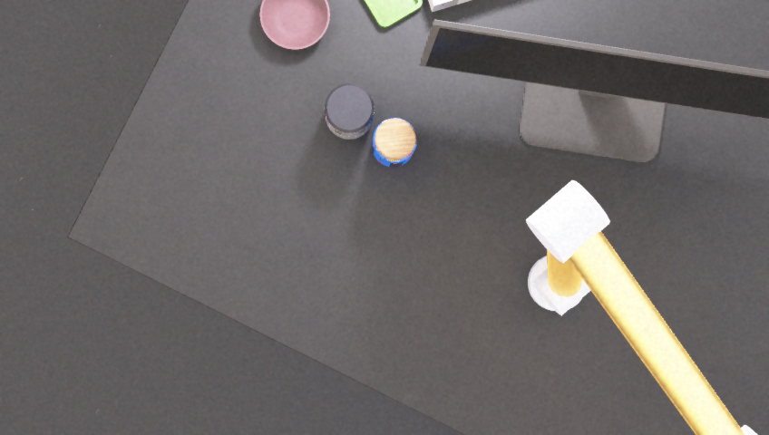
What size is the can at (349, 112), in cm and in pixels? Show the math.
True size ≈ 8.5 cm
Opposite edges: (349, 83), (349, 139)
Apparent size = 139 − 83 = 56 px
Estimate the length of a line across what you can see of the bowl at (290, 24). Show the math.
True size ≈ 10.2 cm
Opposite edges: (261, 24), (327, 24)
Apparent size = 327 − 261 = 66 px
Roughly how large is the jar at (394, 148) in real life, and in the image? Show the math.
True size ≈ 7.2 cm
Opposite edges: (394, 118), (394, 166)
Apparent size = 166 − 118 = 48 px
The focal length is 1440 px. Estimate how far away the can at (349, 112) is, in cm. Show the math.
Depth = focal length × true size / apparent size = 1440 × 8.5 / 56 = 218.6 cm
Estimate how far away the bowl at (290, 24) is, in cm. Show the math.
Depth = focal length × true size / apparent size = 1440 × 10.2 / 66 = 222.5 cm
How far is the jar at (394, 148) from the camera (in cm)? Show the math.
Depth = focal length × true size / apparent size = 1440 × 7.2 / 48 = 216.0 cm
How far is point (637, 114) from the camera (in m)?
2.242
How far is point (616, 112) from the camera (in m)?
2.241
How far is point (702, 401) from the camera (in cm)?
177.5
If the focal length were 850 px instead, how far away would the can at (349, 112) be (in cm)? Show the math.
Depth = focal length × true size / apparent size = 850 × 8.5 / 56 = 129.0 cm
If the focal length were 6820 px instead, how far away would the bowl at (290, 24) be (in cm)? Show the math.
Depth = focal length × true size / apparent size = 6820 × 10.2 / 66 = 1054.0 cm
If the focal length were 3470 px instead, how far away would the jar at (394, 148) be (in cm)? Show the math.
Depth = focal length × true size / apparent size = 3470 × 7.2 / 48 = 520.5 cm
